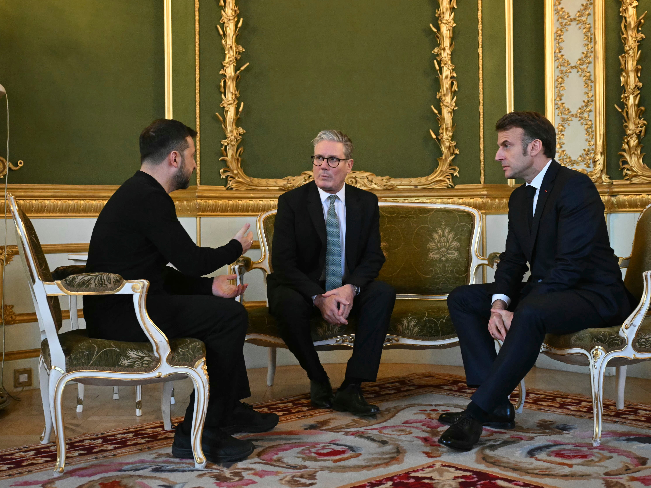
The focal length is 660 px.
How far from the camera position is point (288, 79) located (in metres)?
4.37

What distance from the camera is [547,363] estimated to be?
13.8 ft

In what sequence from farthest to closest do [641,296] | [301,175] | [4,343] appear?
[301,175] → [4,343] → [641,296]

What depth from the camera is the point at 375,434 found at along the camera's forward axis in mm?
2697

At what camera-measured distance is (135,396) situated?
353cm

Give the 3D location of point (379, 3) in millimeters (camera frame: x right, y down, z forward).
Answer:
(364, -1611, 4418)

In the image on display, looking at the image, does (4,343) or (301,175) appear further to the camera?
(301,175)

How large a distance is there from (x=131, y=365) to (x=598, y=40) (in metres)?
3.42

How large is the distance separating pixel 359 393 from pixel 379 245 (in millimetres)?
791

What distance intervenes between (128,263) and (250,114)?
217 centimetres

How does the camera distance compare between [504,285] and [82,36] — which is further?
[82,36]

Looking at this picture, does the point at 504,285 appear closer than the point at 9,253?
Yes

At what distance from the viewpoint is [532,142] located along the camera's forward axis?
2825 mm

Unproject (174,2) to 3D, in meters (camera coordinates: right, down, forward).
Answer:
(-0.94, -1.50, 4.12)

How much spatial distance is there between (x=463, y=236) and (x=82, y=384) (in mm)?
2177

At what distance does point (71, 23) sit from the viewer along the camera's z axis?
3885 millimetres

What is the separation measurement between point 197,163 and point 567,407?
8.45ft

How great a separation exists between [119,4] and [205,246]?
1564 millimetres

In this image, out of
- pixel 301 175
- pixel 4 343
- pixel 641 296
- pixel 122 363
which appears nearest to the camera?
pixel 122 363

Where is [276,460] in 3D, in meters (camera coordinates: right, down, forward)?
(-0.18, 0.78, 2.39)

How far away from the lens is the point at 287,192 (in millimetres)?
3394

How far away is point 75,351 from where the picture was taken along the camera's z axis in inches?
88.5

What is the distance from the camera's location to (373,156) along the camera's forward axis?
444cm
